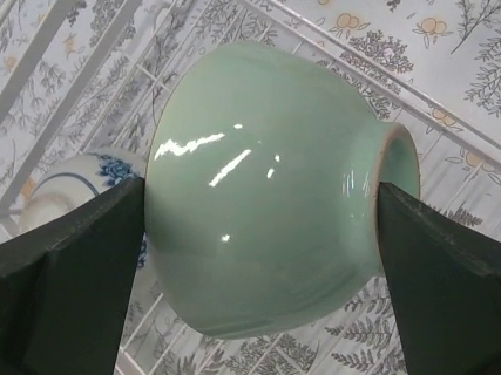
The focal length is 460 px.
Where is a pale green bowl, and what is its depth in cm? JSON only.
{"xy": [271, 155], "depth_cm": 13.5}
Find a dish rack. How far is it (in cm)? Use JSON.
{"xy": [183, 7], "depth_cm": 39.2}
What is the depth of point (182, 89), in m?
0.151
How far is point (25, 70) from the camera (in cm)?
31.3
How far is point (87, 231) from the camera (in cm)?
10.0
